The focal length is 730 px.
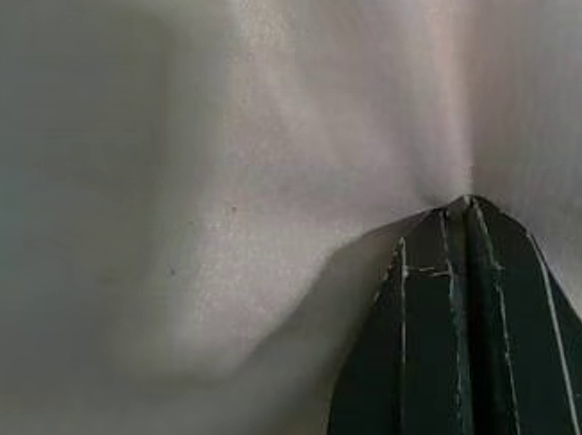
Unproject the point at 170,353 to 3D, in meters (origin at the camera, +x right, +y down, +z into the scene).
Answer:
(-0.015, 0.017, 0.095)

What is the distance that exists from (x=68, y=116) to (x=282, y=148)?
24 mm

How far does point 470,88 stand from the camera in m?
0.09

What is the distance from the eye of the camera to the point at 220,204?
0.285 ft

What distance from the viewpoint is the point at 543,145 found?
87 mm

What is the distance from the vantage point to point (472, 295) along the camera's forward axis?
8.1cm

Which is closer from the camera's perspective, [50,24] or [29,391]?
[50,24]

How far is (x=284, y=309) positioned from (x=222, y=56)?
3.5 cm

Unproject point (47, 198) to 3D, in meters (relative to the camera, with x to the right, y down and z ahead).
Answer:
(-0.026, -0.002, 0.083)

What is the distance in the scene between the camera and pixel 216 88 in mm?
79

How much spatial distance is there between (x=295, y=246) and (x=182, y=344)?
1.8 centimetres

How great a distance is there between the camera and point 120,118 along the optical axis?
78 mm

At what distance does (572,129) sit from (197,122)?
0.147 ft

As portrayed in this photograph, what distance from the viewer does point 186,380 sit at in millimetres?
97

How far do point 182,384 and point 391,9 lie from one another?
5.4cm

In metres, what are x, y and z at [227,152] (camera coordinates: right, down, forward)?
(-0.007, -0.008, 0.084)

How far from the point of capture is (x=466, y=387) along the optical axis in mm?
72

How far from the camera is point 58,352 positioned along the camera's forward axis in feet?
0.31
